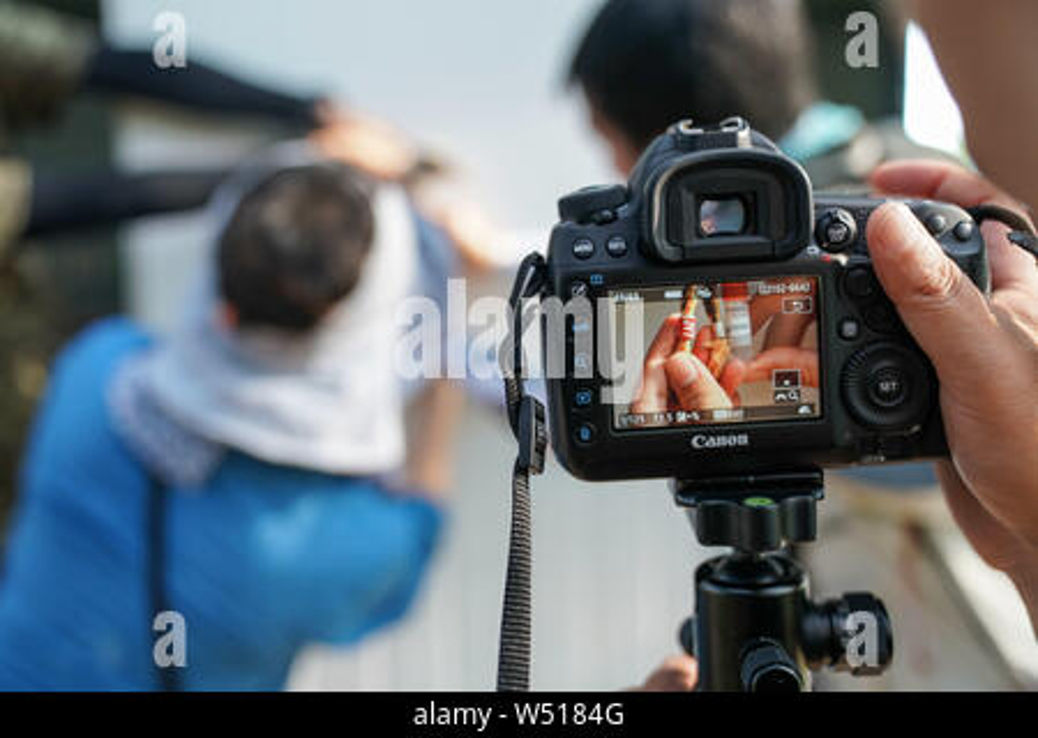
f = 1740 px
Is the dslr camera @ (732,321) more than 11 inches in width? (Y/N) N
